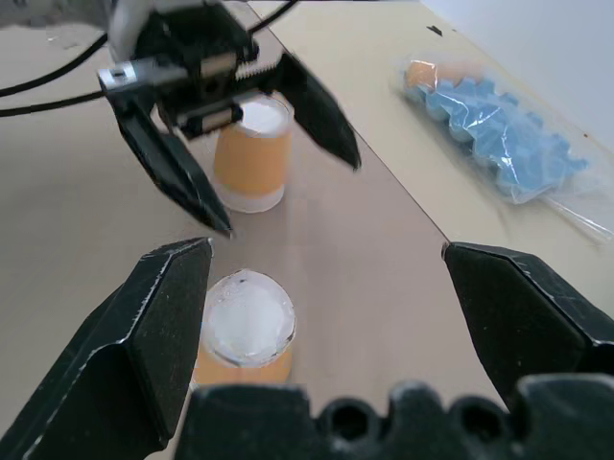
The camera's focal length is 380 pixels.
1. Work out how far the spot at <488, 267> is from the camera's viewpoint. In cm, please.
approx. 8.0 centimeters
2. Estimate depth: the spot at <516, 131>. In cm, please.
approx. 45.2 centimeters
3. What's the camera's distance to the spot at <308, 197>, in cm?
approx. 36.8 centimeters
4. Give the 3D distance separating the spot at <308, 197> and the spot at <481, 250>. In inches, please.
approx. 11.3 inches
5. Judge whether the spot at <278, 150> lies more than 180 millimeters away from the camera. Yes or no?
yes
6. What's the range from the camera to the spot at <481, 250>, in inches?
approx. 3.3 inches
